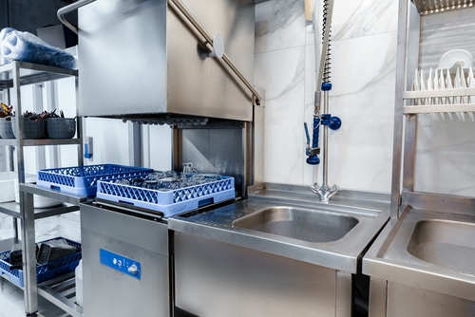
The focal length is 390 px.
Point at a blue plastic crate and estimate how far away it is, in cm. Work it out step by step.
Position in the image: (168, 197)
Edge pixels: (97, 196), (235, 195)
Span in the image = sqrt((235 - 97)^2 + (196 - 195)^2) = 138 px
Real span: about 60.4 cm
Distance = focal length * real span / span in the image = 390 * 60.4 / 138 = 170.7 cm
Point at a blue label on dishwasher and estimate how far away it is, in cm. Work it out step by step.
Position in the image: (121, 263)
Edge pixels: (99, 253), (141, 272)
Span in the image = sqrt((141 - 99)^2 + (272 - 253)^2) = 46 px
Real span: about 20.2 cm
Distance = focal length * real span / span in the image = 390 * 20.2 / 46 = 171.3 cm
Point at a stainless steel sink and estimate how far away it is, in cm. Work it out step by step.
Position in the image: (299, 223)
Edge pixels: (235, 220), (353, 227)
Span in the image = sqrt((353 - 235)^2 + (227 - 220)^2) = 118 px
Real span: about 53.3 cm
Distance = focal length * real span / span in the image = 390 * 53.3 / 118 = 176.2 cm
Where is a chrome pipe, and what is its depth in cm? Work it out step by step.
Position in the image: (325, 139)
Edge pixels: (325, 185), (326, 90)
Span in the image = sqrt((326 - 325)^2 + (185 - 90)^2) = 95 px
Real span: about 46.6 cm
Distance = focal length * real span / span in the image = 390 * 46.6 / 95 = 191.3 cm
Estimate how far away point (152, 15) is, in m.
1.534
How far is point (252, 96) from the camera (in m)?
1.990
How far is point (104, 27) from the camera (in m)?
1.727
